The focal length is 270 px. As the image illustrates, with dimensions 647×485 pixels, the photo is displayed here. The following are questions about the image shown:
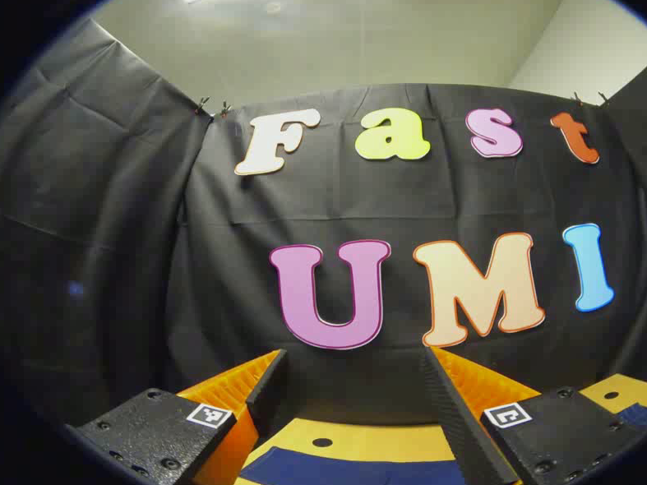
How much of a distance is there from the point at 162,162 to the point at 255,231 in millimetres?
428

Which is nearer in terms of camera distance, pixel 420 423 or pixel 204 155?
pixel 420 423

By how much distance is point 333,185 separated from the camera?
27.17 inches

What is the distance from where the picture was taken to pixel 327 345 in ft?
2.089

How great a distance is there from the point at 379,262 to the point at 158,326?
73.2 centimetres

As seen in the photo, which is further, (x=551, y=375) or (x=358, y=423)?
(x=358, y=423)

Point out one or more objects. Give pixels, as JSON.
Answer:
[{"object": "yellow tabletop", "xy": [367, 441]}, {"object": "dark blue jeans", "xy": [359, 481]}]

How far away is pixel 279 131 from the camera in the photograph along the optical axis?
0.751m

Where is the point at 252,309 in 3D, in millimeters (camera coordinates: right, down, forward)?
(-198, 207, 684)

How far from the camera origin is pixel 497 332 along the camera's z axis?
52.6 cm

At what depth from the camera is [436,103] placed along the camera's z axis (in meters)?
0.689

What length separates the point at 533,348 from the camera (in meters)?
0.468

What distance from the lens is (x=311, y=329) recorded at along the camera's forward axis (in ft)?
2.130

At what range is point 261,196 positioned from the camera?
0.711 metres

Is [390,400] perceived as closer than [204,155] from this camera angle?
Yes

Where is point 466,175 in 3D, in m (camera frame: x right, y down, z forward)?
(0.397, -0.216, 0.637)

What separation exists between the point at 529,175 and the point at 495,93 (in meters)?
0.394

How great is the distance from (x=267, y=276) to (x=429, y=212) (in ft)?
1.559
